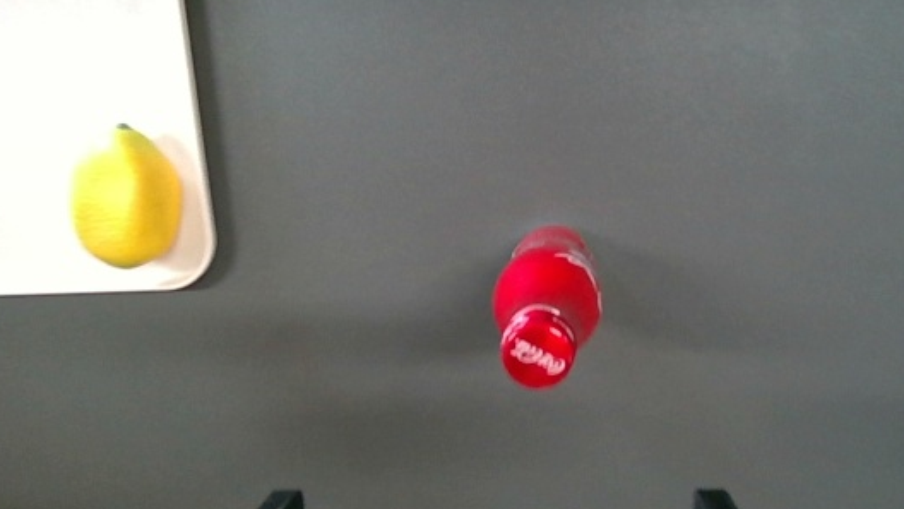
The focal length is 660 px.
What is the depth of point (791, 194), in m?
0.393
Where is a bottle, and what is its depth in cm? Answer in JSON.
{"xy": [543, 321], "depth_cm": 22.5}
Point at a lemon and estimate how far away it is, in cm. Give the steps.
Location: (127, 192)
Endpoints: (84, 247), (170, 161)
Size in the image = √((170 − 84)² + (247 − 161)²) = 122 px
Real size ≈ 6.8 cm
Depth = focal length × real size ÷ size in the image = 660 × 6.8 ÷ 122 = 36.8 cm
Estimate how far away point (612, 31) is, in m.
0.383
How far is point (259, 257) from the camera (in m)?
0.414
